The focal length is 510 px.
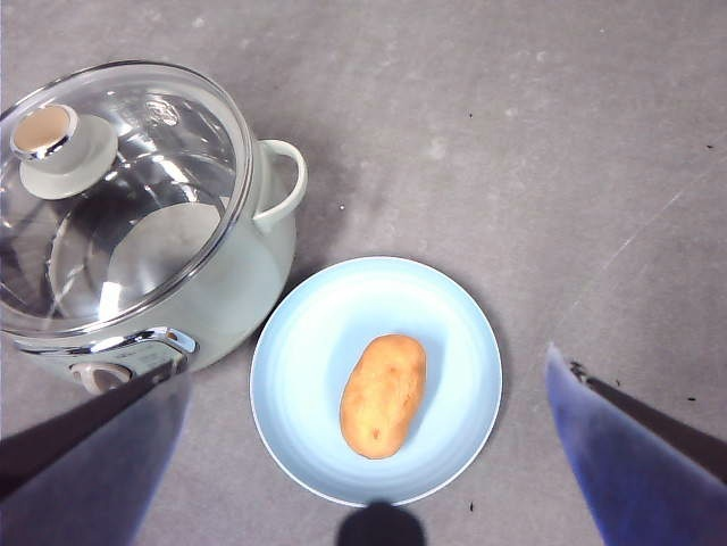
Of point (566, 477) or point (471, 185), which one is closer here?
point (566, 477)

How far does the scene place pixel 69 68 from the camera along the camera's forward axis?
649 mm

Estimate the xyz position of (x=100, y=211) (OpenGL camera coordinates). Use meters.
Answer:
(-0.249, 0.055, -0.471)

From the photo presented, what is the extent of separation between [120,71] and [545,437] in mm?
448

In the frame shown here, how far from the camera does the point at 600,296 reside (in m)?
0.437

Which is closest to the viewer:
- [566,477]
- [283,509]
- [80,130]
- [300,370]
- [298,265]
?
[283,509]

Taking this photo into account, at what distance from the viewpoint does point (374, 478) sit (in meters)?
0.388

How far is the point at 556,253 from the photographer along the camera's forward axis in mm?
459

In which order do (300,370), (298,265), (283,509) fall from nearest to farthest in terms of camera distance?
1. (283,509)
2. (300,370)
3. (298,265)

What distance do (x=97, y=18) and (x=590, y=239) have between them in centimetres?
68.4

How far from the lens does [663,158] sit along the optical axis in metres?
0.484

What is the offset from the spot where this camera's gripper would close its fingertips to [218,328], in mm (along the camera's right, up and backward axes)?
(-117, -17, -257)

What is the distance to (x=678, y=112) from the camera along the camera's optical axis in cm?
50.4

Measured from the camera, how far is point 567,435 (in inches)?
3.98

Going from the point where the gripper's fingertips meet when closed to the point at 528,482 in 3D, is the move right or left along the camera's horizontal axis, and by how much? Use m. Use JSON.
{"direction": "right", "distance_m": 0.017}

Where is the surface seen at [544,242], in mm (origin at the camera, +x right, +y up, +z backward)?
(156, 26, -464)

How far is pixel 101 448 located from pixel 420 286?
0.380m

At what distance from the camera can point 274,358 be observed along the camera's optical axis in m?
0.432

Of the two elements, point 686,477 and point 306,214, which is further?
point 306,214

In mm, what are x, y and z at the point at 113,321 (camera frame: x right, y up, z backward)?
(-167, -32, -331)

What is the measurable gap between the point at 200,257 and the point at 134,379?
25.7 centimetres

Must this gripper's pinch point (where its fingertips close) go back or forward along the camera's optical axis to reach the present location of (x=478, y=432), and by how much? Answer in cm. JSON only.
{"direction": "forward", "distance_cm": 24.8}

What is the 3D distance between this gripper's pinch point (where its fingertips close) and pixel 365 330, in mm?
312

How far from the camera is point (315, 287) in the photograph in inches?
17.70

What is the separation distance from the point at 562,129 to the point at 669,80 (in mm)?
123

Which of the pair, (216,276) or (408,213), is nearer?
(216,276)

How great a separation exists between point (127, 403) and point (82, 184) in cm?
31.1
